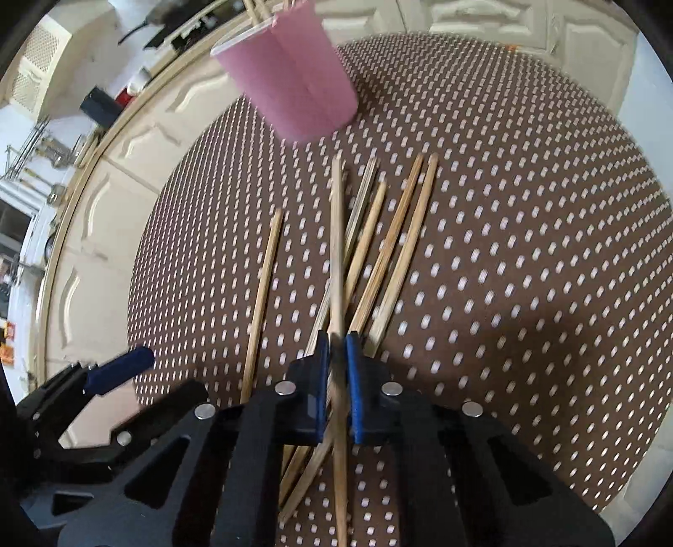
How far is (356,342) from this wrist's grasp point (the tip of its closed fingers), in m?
0.02

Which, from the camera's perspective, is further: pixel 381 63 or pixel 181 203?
pixel 181 203

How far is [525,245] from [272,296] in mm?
155

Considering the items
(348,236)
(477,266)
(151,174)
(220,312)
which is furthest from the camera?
(151,174)

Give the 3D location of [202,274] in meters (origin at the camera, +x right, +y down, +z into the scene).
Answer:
(-0.111, 0.001, 0.195)

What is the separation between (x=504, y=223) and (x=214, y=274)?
0.671 ft

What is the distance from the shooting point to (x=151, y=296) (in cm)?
22.1

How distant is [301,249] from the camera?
0.541ft

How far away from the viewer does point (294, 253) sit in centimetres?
16.6

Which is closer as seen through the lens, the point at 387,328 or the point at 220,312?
the point at 387,328

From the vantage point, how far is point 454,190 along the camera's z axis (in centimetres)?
13.9

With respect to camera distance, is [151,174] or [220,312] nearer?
[220,312]

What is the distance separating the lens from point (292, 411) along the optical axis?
73mm

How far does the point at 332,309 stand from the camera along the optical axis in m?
0.13

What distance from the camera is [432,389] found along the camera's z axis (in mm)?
112

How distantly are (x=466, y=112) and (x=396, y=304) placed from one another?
15.6 cm

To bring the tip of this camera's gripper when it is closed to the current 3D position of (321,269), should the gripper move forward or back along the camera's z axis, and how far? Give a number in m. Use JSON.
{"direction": "forward", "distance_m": 0.026}

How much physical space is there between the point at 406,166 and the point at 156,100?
83.1 cm

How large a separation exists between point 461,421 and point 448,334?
60mm

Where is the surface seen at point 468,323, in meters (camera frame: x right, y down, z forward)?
(0.066, 0.025, 0.115)

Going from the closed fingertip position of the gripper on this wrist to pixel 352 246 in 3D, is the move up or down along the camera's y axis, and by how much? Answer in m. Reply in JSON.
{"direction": "up", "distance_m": 0.052}

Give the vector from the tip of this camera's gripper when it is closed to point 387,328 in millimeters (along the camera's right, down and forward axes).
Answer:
(25, -9, 1)

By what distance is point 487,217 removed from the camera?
0.415 ft

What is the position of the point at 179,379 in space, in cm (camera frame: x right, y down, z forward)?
(-12.9, 8.7, 17.3)

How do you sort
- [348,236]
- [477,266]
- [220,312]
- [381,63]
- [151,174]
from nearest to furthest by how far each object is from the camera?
1. [477,266]
2. [348,236]
3. [220,312]
4. [381,63]
5. [151,174]

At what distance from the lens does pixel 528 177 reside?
12.1cm

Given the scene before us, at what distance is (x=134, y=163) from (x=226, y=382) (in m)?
1.09
